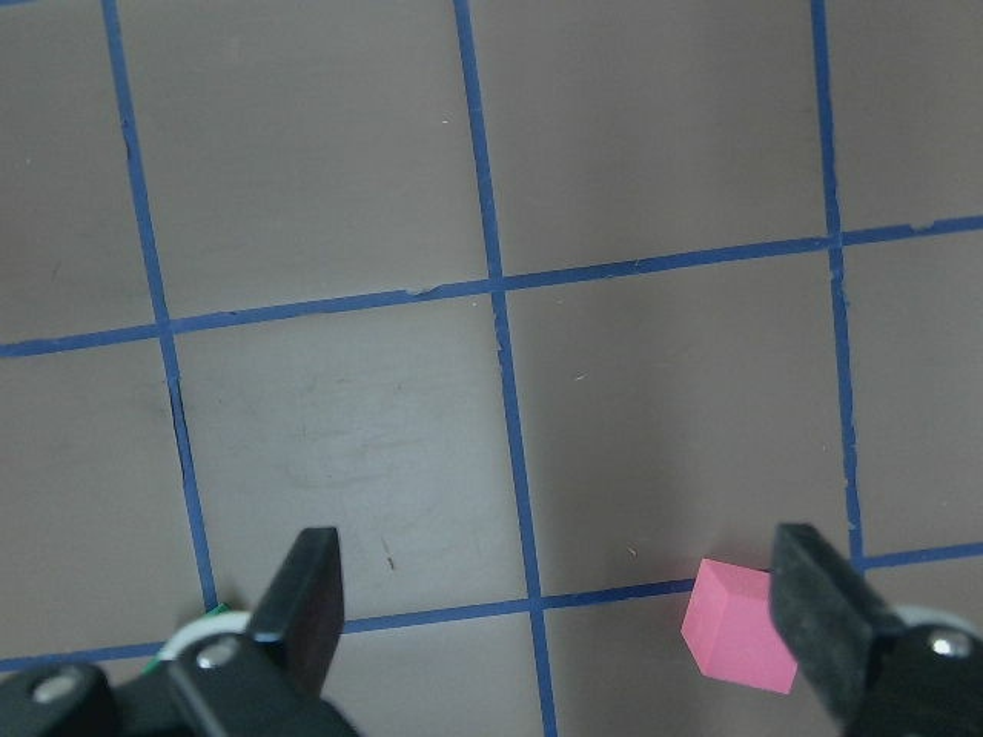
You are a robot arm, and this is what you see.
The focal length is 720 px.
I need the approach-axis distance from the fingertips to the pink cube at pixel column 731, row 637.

27.7 cm

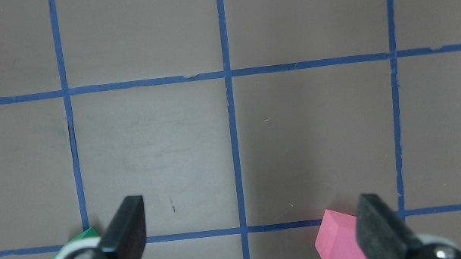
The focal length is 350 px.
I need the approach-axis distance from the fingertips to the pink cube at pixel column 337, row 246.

28.1 cm

